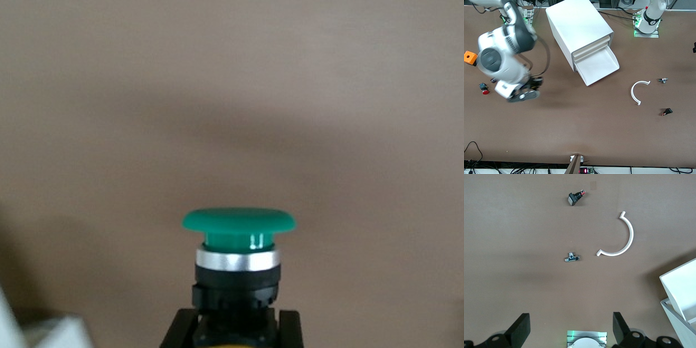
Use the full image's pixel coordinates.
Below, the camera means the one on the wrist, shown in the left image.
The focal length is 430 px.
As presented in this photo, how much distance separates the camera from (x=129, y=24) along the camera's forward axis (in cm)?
42.5

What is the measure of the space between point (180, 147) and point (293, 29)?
0.160 m

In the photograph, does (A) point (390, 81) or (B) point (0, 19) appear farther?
(B) point (0, 19)

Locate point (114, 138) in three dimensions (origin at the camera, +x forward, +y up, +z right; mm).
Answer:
(452, 36, -118)

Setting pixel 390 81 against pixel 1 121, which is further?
pixel 1 121

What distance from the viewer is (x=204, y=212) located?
0.159 metres

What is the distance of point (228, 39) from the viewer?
0.414 meters

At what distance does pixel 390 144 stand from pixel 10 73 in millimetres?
386

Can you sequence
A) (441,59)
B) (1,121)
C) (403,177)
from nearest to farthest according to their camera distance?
(441,59)
(403,177)
(1,121)

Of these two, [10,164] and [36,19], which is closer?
[36,19]

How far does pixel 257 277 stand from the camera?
0.144 m

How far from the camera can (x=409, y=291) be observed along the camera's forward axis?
1.447ft

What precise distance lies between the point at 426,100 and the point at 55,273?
0.434 meters

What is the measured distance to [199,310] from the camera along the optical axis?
0.147 metres

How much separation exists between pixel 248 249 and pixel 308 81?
0.297 meters

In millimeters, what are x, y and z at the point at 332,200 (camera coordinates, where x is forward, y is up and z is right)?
(432, -27, 102)

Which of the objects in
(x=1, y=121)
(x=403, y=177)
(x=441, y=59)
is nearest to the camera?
(x=441, y=59)

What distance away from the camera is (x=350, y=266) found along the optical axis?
44.5 cm

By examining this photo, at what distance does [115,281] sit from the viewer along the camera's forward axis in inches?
19.23

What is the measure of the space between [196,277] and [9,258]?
1.400 feet

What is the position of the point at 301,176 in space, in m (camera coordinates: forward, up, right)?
(0.432, -0.003, 0.070)

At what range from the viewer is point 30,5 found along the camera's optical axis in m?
0.436

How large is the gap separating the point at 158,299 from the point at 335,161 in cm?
24.7
